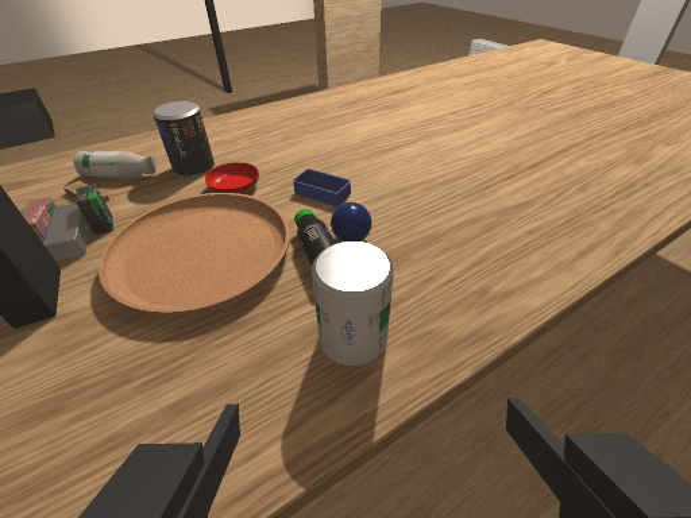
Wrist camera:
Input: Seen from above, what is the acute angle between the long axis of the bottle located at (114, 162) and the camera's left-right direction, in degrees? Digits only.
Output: 4
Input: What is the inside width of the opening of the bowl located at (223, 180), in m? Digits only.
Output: 0.086
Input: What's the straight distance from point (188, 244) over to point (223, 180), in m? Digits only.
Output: 0.175
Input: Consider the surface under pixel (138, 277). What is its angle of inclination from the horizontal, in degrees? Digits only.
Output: 0
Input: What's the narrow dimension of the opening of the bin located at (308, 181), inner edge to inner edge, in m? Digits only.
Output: 0.042
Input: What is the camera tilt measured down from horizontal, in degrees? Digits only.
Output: 42
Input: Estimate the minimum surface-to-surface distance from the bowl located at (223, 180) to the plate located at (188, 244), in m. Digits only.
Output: 0.012
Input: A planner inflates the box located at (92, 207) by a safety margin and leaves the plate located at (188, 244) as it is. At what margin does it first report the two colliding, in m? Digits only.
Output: 0.041
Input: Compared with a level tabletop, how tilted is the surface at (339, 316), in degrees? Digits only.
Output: 90
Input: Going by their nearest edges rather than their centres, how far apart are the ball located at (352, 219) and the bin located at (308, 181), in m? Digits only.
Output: 0.056
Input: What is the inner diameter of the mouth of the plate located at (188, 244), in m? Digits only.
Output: 0.231
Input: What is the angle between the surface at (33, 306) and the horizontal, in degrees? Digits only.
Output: 90
